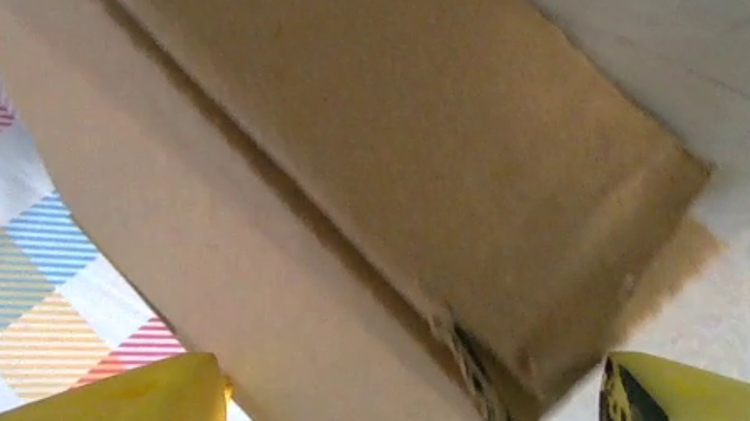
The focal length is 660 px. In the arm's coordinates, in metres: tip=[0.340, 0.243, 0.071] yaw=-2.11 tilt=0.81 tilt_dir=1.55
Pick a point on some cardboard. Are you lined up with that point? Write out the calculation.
Cardboard: at (364, 176)
Where the gripper would land if it went straight down: (452, 340)
Gap right in the image ≈ -0.022 m
Gap up in the image ≈ 0.015 m
Image right, in the arm's axes = (cos(yaw), sin(yaw)) = (cos(-2.11), sin(-2.11)) = (-0.513, -0.858)
Image up, in the arm's axes = (-sin(yaw), cos(yaw)) = (0.858, -0.513)
Move = gap right × image right + gap up × image up = -0.022 × (-0.513, -0.858) + 0.015 × (0.858, -0.513) = (0.024, 0.011) m
Target = tip + move = (0.340, 0.243) + (0.024, 0.011) = (0.364, 0.254) m
Length of the move = √(0.024² + 0.011²) = 0.026 m
Lined up (within 0.02 m)? 0.026 ≥ 0.02, so no
